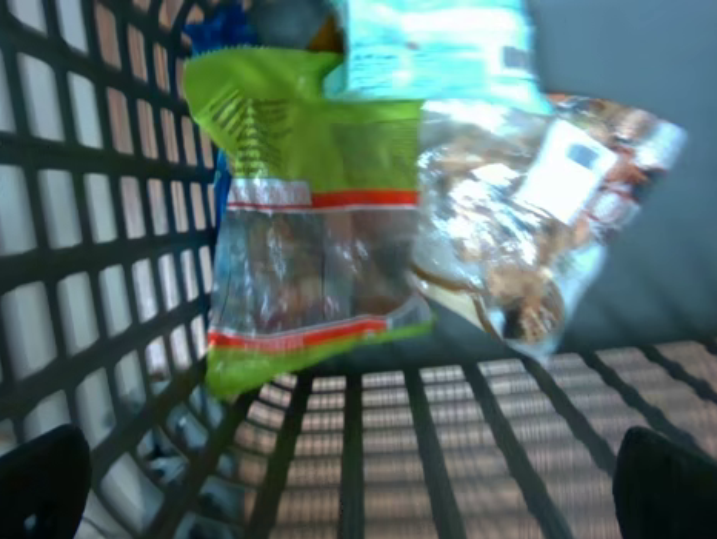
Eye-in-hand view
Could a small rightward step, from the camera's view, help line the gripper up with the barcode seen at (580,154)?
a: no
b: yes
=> b
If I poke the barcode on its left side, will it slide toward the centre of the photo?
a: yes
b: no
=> b
